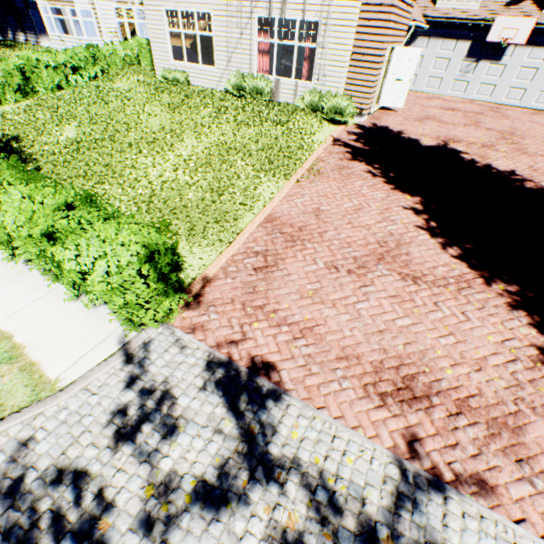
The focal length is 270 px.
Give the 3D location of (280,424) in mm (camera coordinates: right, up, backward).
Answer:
(123, -2104, -3750)

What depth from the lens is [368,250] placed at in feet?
20.4

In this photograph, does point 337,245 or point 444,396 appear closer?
point 444,396

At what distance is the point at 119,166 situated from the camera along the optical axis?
28.5ft

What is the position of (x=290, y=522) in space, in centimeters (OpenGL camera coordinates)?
(20, -273, -297)

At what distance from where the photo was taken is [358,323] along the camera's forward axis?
4.94m

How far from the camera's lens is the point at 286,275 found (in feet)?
18.7

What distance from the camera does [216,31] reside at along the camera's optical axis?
39.2 ft

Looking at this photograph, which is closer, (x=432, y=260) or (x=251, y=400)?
(x=251, y=400)

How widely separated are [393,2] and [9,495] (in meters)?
14.9

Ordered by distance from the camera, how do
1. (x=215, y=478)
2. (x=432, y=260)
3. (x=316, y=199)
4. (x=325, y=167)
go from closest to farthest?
(x=215, y=478) < (x=432, y=260) < (x=316, y=199) < (x=325, y=167)

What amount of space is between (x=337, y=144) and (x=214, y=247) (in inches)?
264

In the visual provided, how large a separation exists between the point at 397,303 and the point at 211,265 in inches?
150

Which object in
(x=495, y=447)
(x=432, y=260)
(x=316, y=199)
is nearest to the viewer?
(x=495, y=447)

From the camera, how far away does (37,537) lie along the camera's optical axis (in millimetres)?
2793

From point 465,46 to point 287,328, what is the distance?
801 inches

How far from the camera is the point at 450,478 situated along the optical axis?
11.3 feet

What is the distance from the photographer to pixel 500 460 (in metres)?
3.56

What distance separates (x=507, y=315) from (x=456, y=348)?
1412 mm

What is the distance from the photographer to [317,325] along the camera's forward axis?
16.1 ft

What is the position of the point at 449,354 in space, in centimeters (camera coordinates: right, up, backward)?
(295, -138, -454)

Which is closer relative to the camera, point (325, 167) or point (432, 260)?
point (432, 260)

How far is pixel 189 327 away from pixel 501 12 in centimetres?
2187
